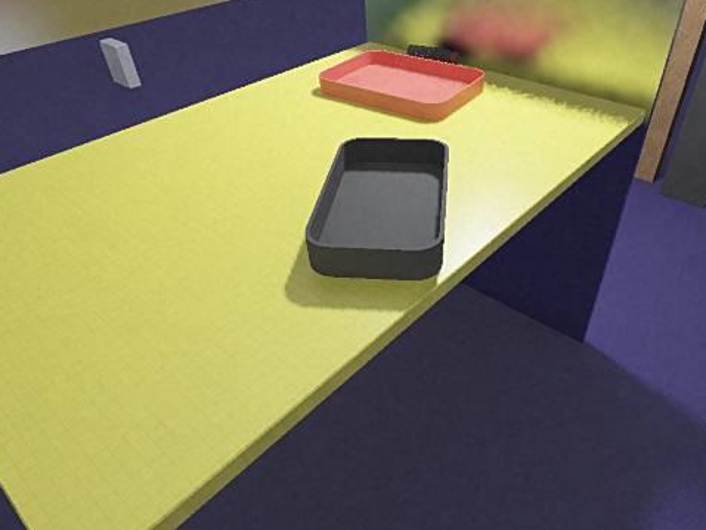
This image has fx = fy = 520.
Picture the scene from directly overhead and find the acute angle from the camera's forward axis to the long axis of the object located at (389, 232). 13 degrees
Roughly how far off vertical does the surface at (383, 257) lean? 1 degree
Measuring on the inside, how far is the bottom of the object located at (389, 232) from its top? 47 mm
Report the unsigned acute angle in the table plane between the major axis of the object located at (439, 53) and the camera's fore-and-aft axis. 58 degrees
